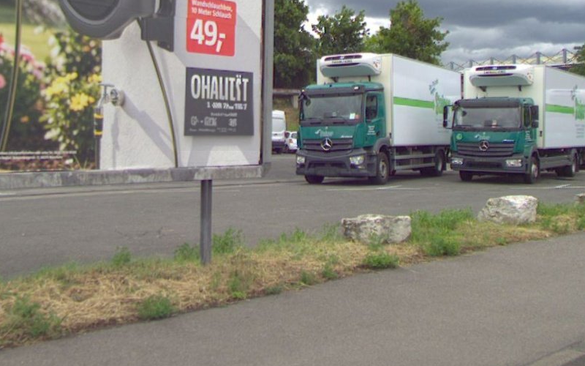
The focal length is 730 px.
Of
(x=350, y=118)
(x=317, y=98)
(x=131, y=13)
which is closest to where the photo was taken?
(x=131, y=13)

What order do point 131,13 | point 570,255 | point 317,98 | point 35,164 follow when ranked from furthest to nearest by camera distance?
point 317,98 → point 570,255 → point 131,13 → point 35,164

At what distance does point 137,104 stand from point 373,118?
16640 millimetres

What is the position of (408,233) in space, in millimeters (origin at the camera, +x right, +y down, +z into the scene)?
(1351, 568, 9053)

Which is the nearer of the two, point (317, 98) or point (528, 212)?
point (528, 212)

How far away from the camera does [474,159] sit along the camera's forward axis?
23780mm

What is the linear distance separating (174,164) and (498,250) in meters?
4.17

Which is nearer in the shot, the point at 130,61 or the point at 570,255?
the point at 130,61

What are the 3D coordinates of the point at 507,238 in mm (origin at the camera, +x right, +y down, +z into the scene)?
(2558, 632, 9381)

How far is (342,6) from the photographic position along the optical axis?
71429 millimetres

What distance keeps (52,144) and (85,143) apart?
1.05 feet

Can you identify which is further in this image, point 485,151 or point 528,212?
point 485,151

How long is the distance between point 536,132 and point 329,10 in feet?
159

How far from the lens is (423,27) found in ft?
206

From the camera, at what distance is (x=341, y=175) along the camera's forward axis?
26.1 m

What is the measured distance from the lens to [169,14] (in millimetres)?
6005

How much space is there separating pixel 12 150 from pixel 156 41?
1.60m

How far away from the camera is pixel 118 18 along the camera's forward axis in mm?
5631

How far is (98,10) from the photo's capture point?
5.49 meters

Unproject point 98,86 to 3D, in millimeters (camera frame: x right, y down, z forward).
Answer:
(-1529, -723, 5533)

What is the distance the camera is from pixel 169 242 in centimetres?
926

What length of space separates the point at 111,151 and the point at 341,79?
1697cm

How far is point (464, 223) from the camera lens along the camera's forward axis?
10.3m
